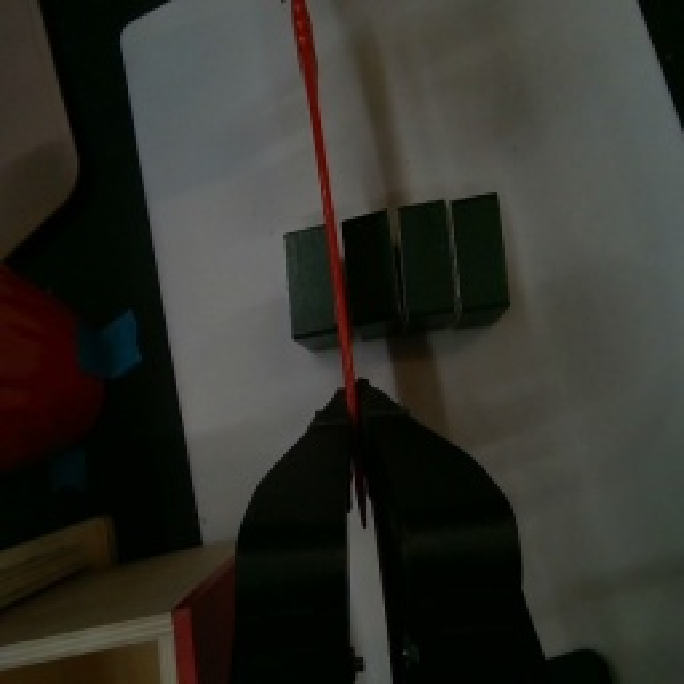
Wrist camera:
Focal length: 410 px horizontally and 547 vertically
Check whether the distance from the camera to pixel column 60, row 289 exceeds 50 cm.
No.
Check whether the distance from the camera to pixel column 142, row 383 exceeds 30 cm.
No.
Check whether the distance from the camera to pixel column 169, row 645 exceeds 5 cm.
Yes.
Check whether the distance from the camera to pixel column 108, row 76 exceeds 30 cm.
No.
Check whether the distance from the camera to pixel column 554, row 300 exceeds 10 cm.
Yes.
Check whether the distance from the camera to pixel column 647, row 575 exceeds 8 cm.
Yes.
